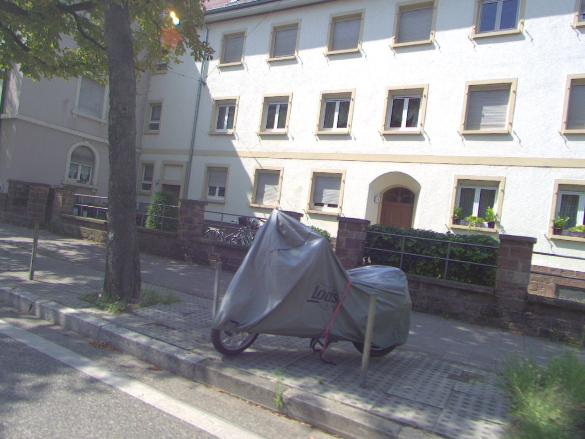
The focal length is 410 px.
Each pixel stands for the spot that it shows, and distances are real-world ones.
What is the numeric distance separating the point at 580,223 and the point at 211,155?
45.8 ft

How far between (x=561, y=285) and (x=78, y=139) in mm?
18996

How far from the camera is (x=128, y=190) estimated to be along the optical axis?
5.84m

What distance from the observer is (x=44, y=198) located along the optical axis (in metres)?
14.9

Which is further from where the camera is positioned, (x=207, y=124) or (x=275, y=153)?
(x=207, y=124)

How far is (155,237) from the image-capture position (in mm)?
11464

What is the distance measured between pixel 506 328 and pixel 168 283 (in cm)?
606

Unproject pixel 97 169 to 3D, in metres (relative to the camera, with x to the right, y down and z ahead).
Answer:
(-9.11, -2.24, 18.80)

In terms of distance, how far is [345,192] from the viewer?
602 inches

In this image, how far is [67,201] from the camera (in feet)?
46.0

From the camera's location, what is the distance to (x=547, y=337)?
6846 mm

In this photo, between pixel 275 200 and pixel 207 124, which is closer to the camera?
pixel 275 200

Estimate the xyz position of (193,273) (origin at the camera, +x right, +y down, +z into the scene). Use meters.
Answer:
(-2.21, 1.17, 9.05)

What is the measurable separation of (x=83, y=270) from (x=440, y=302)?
693cm

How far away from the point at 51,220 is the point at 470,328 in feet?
49.2

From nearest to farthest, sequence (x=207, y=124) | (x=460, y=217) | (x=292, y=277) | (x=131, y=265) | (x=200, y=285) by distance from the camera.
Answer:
(x=292, y=277)
(x=131, y=265)
(x=200, y=285)
(x=460, y=217)
(x=207, y=124)

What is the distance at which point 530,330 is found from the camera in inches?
275

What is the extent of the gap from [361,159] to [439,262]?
7.30m

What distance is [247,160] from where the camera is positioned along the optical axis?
17588 mm

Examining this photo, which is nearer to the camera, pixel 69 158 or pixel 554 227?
pixel 554 227

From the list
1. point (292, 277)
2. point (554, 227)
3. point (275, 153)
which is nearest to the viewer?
point (292, 277)

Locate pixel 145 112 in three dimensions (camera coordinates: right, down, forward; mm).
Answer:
(-7586, -5272, 20916)

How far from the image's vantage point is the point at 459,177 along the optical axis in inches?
528
